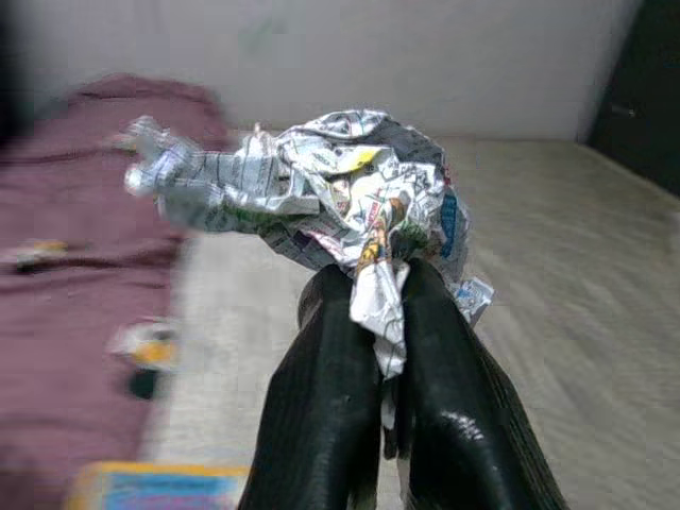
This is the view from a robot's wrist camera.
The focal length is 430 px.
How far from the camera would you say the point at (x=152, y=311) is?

24.0 inches

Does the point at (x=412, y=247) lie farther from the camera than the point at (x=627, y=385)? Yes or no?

no

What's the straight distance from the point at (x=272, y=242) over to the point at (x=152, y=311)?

22.6 inches

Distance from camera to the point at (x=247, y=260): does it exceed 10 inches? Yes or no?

yes

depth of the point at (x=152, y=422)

19.1 inches

